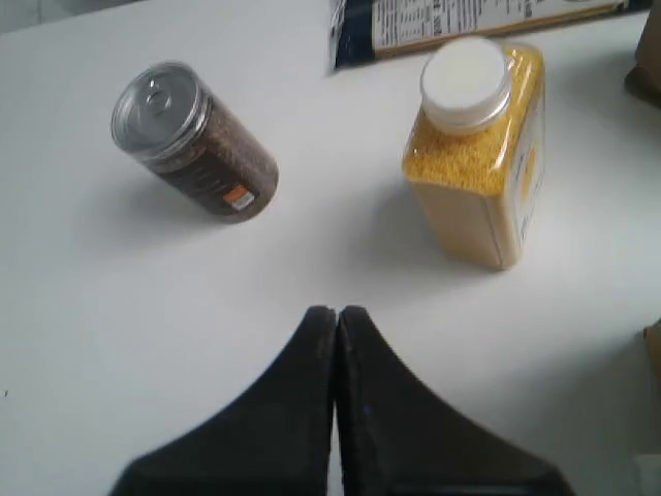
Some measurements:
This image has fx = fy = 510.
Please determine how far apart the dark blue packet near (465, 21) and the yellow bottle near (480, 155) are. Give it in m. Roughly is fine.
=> About 0.22 m.
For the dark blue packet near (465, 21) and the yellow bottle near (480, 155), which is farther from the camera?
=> The dark blue packet.
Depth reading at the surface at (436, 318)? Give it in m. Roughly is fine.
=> About 0.36 m.
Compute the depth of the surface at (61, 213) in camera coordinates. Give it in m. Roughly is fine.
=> About 0.56 m.
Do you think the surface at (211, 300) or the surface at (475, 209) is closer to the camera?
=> The surface at (475, 209).
